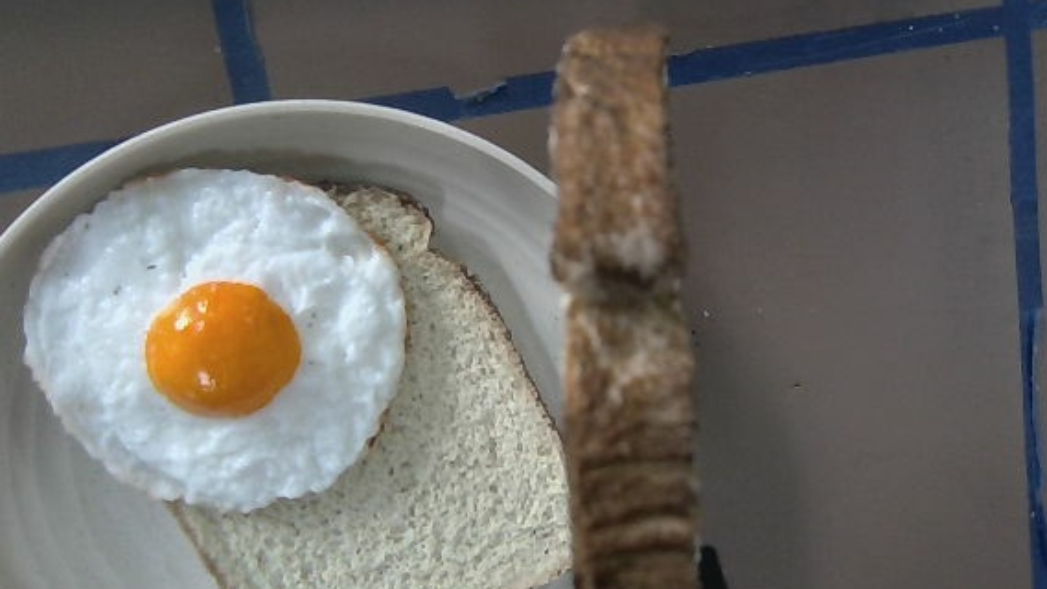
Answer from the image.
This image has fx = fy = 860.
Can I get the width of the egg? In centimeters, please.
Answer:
9.2
